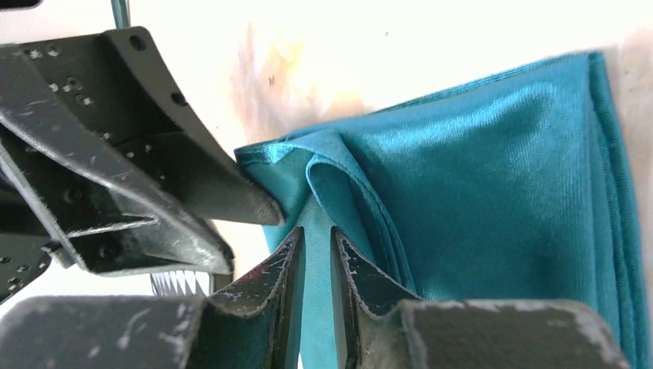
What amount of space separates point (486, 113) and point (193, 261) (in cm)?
11.9

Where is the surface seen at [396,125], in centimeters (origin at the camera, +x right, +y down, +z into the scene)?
(2.4, -2.1, 11.4)

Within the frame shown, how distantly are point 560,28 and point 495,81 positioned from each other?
0.02 meters

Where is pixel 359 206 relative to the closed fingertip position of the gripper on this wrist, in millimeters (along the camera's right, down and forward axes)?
(17, -12, -11)

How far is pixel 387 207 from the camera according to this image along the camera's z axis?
0.13m

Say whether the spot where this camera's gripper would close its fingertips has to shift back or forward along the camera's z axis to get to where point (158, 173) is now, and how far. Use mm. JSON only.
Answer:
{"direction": "forward", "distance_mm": 26}

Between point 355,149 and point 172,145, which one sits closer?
point 355,149

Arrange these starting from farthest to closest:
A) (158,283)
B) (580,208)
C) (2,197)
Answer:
(158,283), (2,197), (580,208)

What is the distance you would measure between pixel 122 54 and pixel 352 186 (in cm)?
12.3

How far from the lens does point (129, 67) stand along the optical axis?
15.4 centimetres

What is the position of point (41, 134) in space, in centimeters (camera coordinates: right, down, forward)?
(-10.7, -2.0, 12.4)

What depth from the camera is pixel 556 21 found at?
0.262 ft

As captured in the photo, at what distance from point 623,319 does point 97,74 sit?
0.21m

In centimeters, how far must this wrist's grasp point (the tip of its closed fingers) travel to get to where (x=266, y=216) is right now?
2.4

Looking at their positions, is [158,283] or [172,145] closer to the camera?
[172,145]

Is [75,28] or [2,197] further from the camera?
[75,28]

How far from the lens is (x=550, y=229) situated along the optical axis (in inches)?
3.35

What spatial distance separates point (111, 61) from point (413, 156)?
0.15 meters

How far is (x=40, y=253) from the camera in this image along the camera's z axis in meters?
0.23

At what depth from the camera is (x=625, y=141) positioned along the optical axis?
7.4cm

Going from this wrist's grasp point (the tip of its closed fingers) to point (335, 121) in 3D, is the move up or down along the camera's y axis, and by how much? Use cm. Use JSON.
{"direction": "up", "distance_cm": 4.9}

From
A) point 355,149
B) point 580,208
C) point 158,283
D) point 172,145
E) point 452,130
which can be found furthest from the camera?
point 158,283

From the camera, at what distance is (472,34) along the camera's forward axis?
9.6 cm

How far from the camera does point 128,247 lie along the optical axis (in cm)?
15.5

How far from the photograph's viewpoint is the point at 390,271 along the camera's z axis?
133mm

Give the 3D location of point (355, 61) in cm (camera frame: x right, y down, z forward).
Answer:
(1.2, -5.1, 13.6)
